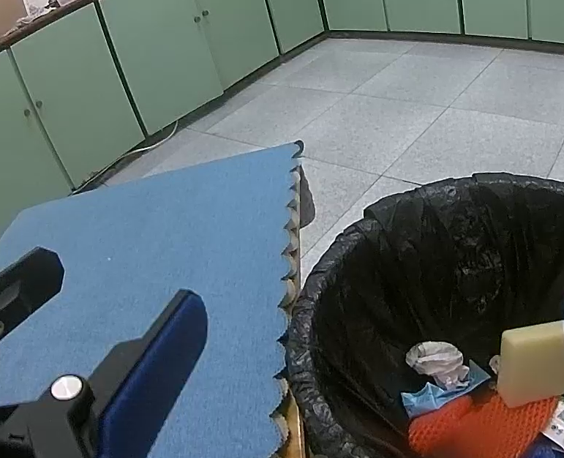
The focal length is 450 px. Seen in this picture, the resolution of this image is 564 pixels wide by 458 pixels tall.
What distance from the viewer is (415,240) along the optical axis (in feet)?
1.416

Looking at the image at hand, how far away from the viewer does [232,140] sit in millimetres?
1860

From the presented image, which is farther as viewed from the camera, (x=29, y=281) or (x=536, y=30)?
(x=536, y=30)

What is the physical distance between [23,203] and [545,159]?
6.459 feet

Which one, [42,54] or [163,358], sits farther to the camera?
[42,54]

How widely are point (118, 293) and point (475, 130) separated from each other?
131.6cm

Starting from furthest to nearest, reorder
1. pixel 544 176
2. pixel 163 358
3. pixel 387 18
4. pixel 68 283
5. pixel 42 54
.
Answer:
pixel 387 18 > pixel 42 54 > pixel 544 176 > pixel 68 283 > pixel 163 358

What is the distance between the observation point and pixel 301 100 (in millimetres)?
1978

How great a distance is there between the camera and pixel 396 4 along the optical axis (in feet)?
7.003

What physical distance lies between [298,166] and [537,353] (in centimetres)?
36.9

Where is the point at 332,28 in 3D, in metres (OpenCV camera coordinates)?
(0.276, -1.226, 2.557)

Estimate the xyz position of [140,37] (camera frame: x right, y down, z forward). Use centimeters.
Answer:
(-67.1, -81.0, 180.4)

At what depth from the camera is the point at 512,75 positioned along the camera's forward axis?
1.638 metres

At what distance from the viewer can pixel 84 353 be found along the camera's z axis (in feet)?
1.452

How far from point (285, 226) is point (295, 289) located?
85 mm

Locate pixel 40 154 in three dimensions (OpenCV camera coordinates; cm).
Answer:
(-103.1, -26.8, 166.8)

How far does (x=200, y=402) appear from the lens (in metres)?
0.358

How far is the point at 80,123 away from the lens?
1757 millimetres

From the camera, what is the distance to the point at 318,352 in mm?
350

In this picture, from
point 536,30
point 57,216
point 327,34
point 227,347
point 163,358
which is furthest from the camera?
point 327,34

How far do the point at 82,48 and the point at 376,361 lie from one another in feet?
5.749

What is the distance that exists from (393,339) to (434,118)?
127.9cm
